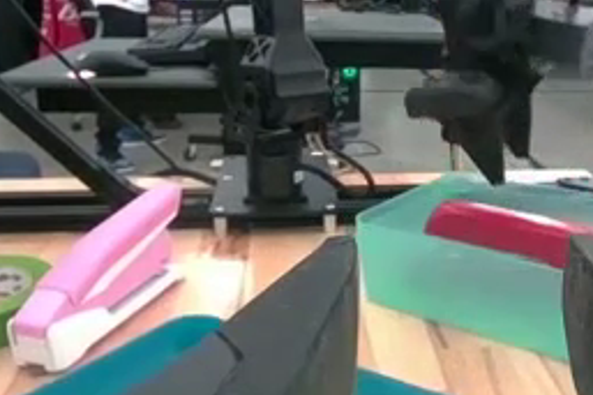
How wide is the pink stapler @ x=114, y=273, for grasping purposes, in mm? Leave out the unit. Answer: 64
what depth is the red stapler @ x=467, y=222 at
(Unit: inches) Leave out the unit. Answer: 23.4
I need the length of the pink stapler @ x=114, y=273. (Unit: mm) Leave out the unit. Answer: 145
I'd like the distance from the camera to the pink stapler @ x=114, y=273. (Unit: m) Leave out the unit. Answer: 0.530
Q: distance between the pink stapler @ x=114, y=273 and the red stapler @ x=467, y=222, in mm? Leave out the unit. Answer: 266
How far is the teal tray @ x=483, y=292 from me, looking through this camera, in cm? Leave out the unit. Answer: 53.4
